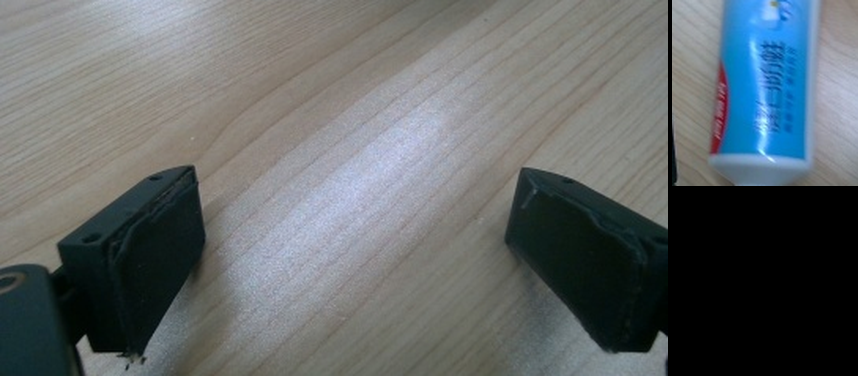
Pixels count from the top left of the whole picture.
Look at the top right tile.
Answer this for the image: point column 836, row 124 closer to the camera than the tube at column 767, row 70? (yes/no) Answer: No
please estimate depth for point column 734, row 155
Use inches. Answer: Estimated at 4.3 inches.
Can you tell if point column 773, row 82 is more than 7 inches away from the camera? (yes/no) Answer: No
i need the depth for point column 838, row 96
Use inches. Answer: I'd estimate 5.8 inches.
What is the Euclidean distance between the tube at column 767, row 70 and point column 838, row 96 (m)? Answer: I'd say 0.046 metres.
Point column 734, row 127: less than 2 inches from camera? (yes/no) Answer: No
